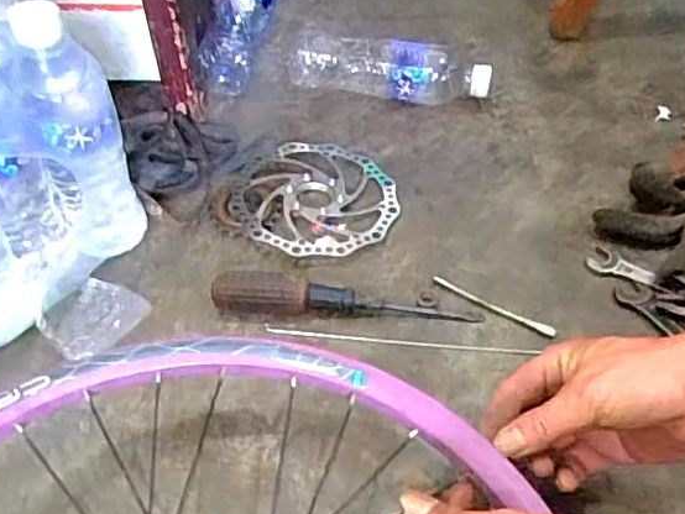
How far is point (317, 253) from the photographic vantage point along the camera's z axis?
0.597m

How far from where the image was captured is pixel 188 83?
0.680m

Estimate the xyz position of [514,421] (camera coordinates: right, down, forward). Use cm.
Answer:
(10.3, 9.9, 42.1)

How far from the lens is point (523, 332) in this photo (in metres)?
0.550

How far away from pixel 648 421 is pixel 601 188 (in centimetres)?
32.0

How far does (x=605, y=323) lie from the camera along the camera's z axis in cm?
55.4

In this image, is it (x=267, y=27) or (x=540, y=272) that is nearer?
(x=540, y=272)

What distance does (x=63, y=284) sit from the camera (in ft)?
1.878

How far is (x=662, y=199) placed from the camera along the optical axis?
62.6 centimetres

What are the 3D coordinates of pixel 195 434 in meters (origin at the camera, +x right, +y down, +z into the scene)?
(-0.103, 0.125, 0.498)

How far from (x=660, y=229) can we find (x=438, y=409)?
0.995 feet

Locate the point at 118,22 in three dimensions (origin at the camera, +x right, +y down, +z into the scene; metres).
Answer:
(-0.228, -0.238, 0.707)

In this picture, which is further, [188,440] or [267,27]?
[267,27]

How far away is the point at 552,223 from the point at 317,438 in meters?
0.296

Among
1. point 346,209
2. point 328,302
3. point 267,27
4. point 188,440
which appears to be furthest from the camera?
point 267,27

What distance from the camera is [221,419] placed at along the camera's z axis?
0.507 meters

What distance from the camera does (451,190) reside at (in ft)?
2.155

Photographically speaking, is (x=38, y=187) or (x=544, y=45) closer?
(x=38, y=187)

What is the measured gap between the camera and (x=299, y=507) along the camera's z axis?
465mm

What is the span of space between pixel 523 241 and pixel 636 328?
0.120m

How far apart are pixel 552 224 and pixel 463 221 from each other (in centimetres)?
8.2

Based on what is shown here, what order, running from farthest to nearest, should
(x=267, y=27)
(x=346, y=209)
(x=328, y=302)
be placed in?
(x=267, y=27) > (x=346, y=209) > (x=328, y=302)

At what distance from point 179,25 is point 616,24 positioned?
548 mm
